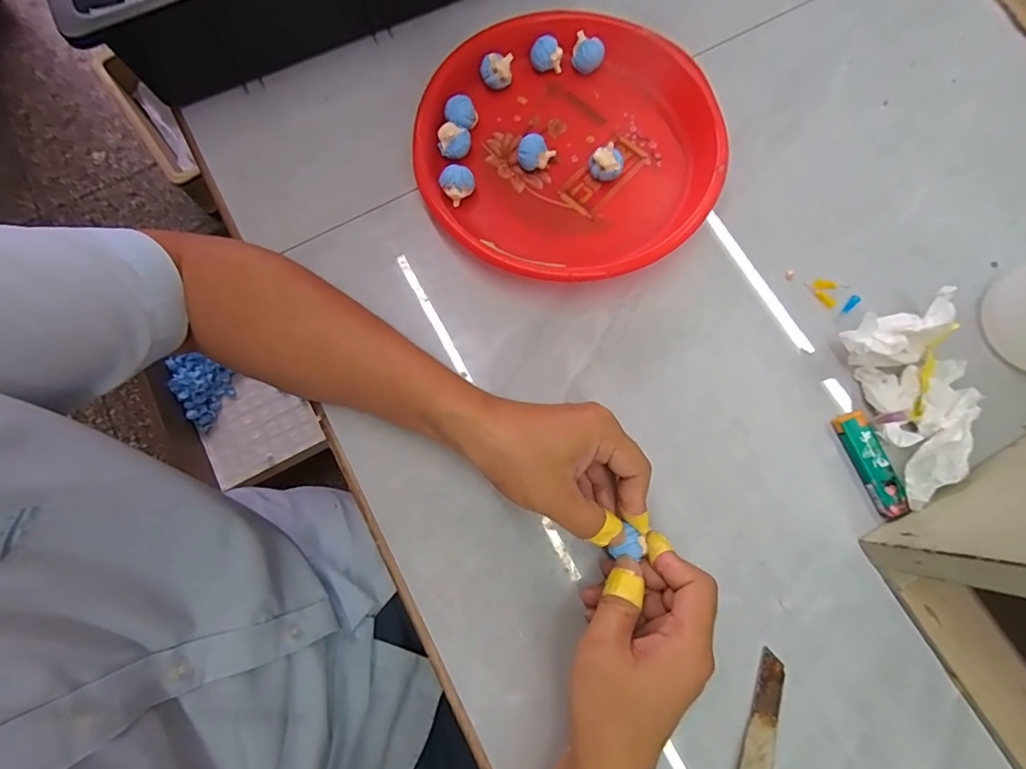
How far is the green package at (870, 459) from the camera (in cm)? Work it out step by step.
Edges: (845, 414), (900, 518)
Physical size ≈ 9.0 cm
Apparent size = √((900 - 845)² + (518 - 414)²) = 118 px
Focal length ≈ 480 px
Distance from the camera = focal length · physical size / apparent size = 480 · 9.0 / 118 = 36.6 cm
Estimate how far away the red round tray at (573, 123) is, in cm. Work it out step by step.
Edges: (412, 144), (728, 144)
Physical size ≈ 27.2 cm
Apparent size = 728 - 412 = 316 px
Distance from the camera = focal length · physical size / apparent size = 480 · 27.2 / 316 = 41.3 cm
